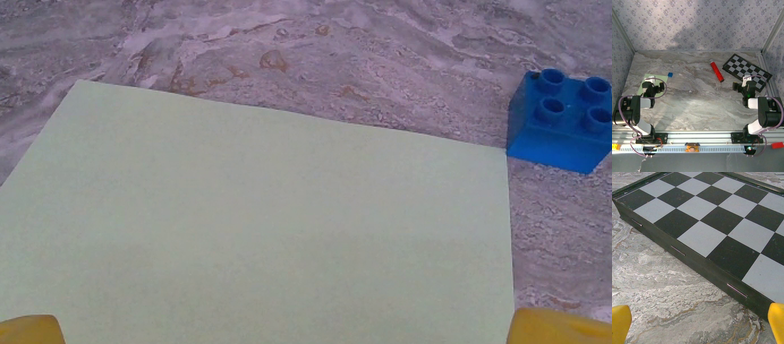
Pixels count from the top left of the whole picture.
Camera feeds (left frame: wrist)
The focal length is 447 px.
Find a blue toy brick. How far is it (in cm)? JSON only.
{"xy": [565, 119], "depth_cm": 16.6}
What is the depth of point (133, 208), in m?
0.173
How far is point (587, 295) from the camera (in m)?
0.146
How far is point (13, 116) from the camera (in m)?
0.204
